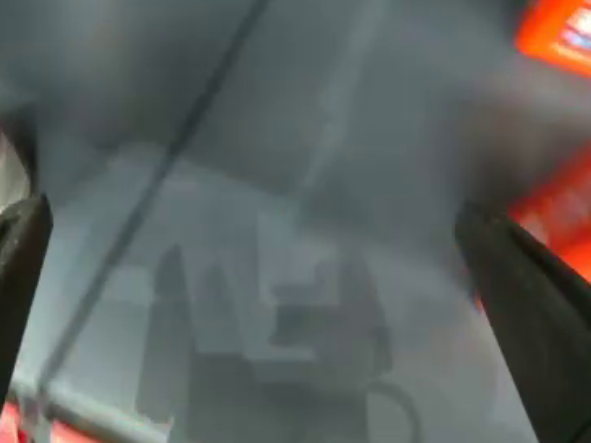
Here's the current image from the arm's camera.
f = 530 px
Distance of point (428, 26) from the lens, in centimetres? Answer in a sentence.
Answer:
From the look of it, point (428, 26) is 33.0cm from the camera.
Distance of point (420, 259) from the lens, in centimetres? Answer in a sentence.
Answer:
From the look of it, point (420, 259) is 26.0cm from the camera.
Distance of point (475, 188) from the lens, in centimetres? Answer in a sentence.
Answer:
From the look of it, point (475, 188) is 28.3cm from the camera.
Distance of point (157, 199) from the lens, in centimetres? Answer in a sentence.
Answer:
From the look of it, point (157, 199) is 25.5cm from the camera.
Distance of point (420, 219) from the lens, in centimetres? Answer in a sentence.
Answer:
From the look of it, point (420, 219) is 27.0cm from the camera.
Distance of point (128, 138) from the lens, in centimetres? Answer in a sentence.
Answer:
From the look of it, point (128, 138) is 26.9cm from the camera.
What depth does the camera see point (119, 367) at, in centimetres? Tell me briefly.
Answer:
The camera is separated from point (119, 367) by 21.6cm.
